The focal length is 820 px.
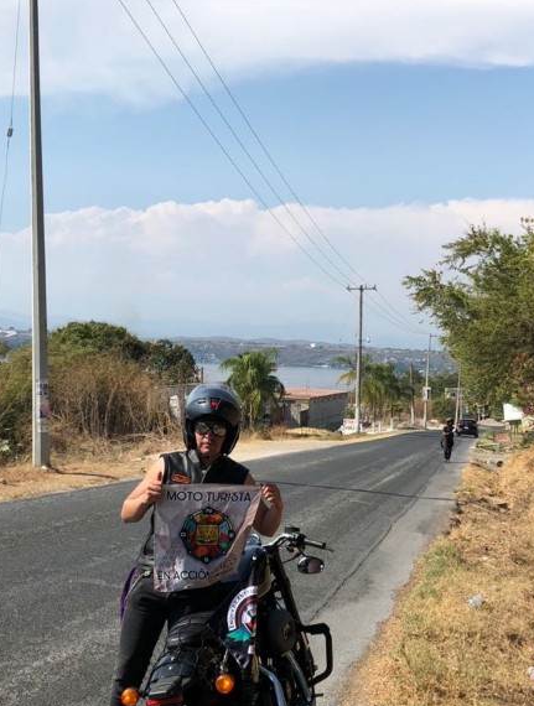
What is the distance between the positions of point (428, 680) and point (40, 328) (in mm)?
13394

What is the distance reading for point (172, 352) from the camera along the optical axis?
77.9 meters

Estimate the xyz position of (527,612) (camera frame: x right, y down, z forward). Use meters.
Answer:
(2.10, 2.10, 6.59)

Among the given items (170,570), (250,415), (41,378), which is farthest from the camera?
(250,415)

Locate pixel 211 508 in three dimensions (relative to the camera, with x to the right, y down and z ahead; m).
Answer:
(-0.25, 0.69, 3.59)

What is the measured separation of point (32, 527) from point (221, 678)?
24.6 feet

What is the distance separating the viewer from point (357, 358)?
7307cm

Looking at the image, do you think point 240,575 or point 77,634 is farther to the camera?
point 77,634

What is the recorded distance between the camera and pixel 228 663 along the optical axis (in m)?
3.31

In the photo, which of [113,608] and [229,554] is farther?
[113,608]

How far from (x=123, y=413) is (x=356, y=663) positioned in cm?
2175

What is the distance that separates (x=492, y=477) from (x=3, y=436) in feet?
43.4

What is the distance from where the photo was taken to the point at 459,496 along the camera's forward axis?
17.3 m

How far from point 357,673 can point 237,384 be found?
4159 centimetres

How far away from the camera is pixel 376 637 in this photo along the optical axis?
6.73 metres

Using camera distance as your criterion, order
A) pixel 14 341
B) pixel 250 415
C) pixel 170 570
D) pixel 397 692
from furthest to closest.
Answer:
pixel 250 415, pixel 14 341, pixel 397 692, pixel 170 570

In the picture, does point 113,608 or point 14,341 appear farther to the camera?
point 14,341

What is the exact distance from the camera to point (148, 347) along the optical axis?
67.4 m

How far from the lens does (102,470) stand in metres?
18.3

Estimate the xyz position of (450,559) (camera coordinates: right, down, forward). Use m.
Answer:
(2.11, 2.38, 9.41)

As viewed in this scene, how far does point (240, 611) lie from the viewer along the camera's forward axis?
11.3 ft

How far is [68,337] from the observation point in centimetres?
5788

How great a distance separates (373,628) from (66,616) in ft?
8.52
